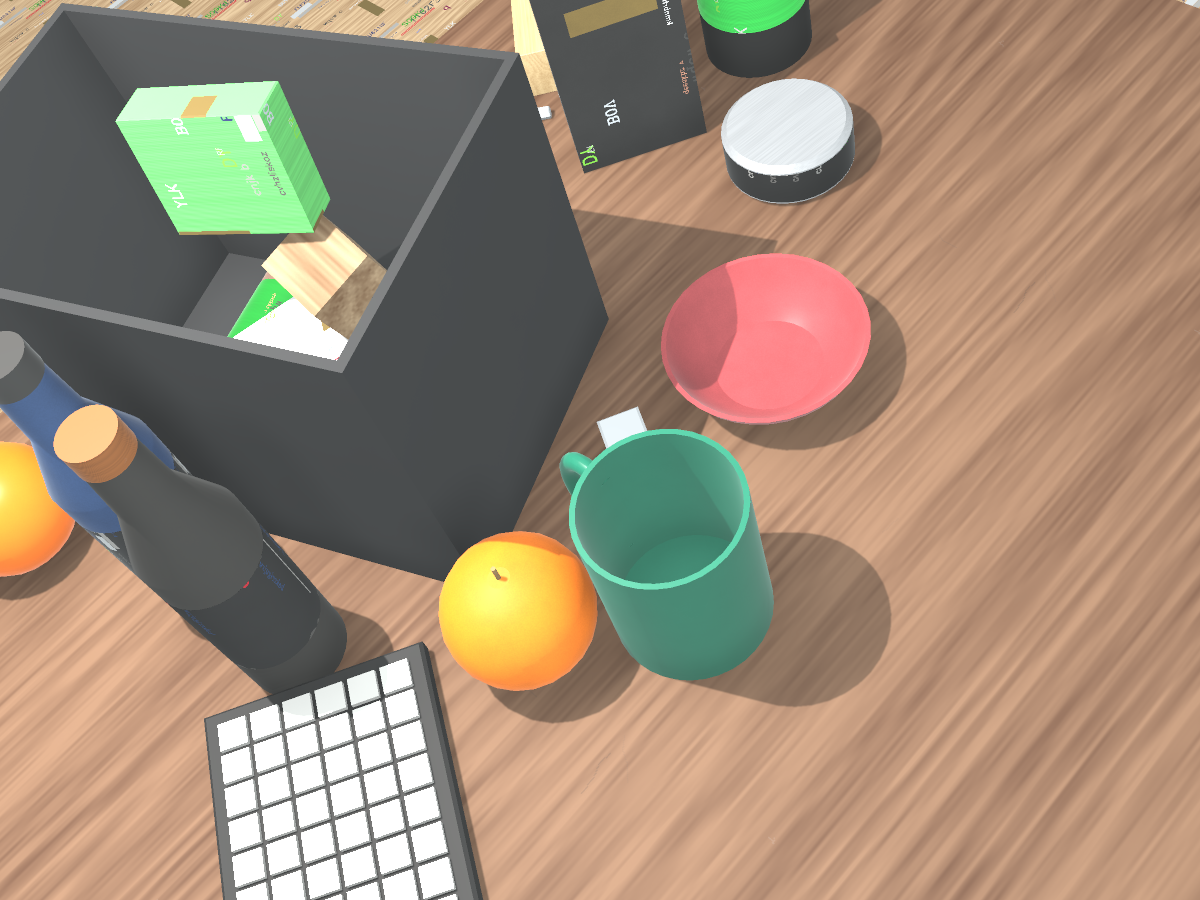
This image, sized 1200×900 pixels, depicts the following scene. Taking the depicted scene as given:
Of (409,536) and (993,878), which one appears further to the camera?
(409,536)

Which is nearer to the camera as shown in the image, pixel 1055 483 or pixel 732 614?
pixel 732 614

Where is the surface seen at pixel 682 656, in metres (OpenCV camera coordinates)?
(0.042, 0.105, 0.677)

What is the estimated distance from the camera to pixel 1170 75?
0.853 m

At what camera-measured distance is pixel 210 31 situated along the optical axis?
2.404ft

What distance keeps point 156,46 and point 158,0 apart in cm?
179.2

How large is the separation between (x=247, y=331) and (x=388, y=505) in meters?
0.183

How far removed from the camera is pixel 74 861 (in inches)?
28.48

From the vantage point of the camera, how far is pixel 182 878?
705mm

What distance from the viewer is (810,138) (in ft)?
2.765

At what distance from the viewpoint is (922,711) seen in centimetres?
66.8

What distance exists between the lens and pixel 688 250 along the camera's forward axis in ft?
2.825

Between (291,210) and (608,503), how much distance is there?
23.0 centimetres

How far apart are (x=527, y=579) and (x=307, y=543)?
0.631 ft

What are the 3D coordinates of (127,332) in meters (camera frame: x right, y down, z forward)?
(-0.223, -0.055, 0.626)

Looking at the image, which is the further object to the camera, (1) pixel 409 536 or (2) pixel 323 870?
(1) pixel 409 536

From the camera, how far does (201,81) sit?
0.777 meters

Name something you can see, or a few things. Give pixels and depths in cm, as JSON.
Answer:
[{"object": "bowl", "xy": [766, 338], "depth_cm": 80.6}, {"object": "block", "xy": [327, 275], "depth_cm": 71.7}]
